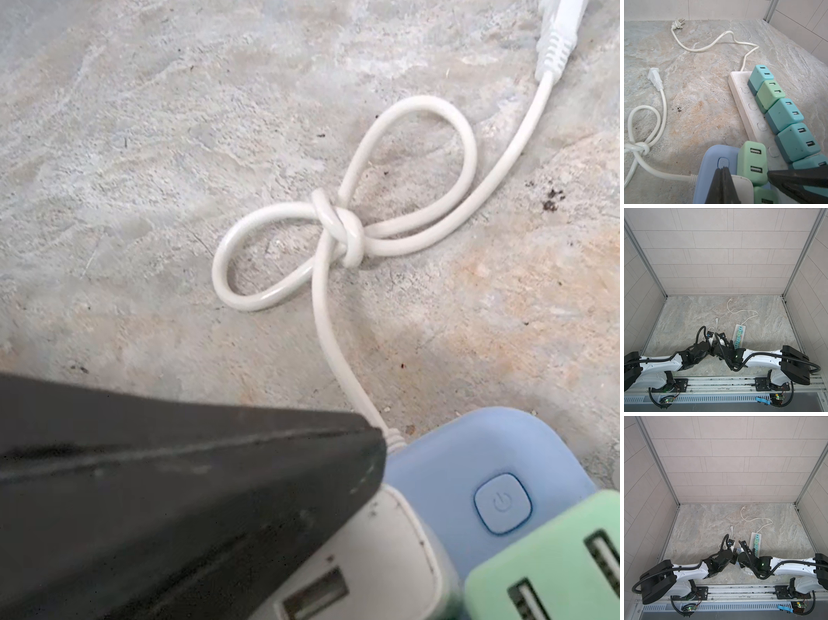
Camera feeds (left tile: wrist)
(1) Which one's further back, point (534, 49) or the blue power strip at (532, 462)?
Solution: Point (534, 49) is deeper.
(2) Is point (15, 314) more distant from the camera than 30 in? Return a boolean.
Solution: false
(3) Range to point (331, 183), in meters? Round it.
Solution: Roughly 0.26 m from the viewpoint.
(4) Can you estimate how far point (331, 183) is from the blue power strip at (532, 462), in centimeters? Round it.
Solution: Straight line: 17 cm.
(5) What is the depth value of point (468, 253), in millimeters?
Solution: I'd estimate 217 mm.
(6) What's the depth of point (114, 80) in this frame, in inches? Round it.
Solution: Depth: 14 in.
